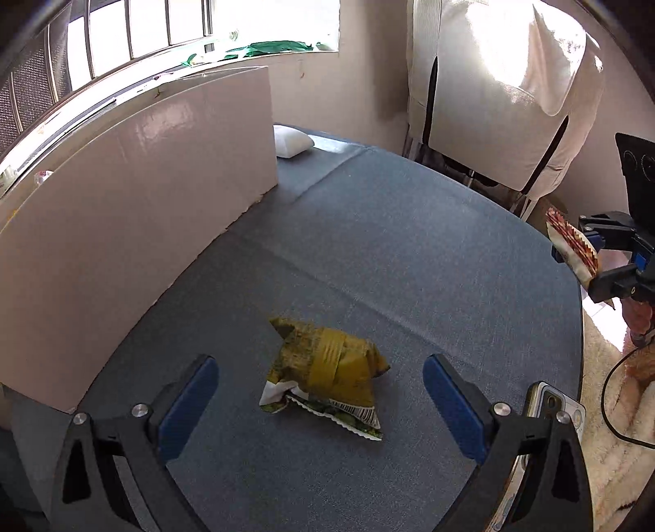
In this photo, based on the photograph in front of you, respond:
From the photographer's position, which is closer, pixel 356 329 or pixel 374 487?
pixel 374 487

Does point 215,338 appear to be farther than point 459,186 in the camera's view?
No

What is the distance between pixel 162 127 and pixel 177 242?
0.082 m

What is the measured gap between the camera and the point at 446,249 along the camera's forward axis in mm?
190

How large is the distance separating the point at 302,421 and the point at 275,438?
0.018 metres

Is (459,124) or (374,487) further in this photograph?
(459,124)

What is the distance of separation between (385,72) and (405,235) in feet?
2.702

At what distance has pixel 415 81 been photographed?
514 mm

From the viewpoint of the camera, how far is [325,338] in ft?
0.360

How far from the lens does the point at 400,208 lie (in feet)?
0.713

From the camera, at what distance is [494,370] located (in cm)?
13.2

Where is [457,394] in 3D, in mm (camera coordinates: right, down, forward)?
(50, 41, 77)

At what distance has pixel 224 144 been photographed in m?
0.149

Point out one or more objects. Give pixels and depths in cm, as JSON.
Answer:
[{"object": "crumpled green snack packet", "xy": [328, 375], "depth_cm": 10.0}, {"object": "white cardboard box", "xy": [135, 180], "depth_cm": 10.2}, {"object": "blue-grey table", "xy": [409, 246], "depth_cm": 19.1}]

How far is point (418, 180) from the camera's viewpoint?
249 millimetres

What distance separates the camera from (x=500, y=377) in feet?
0.421

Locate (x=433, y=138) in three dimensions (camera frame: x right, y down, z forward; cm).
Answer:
(36.2, -47.3, 66.5)

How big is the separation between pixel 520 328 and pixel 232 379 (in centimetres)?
20.6
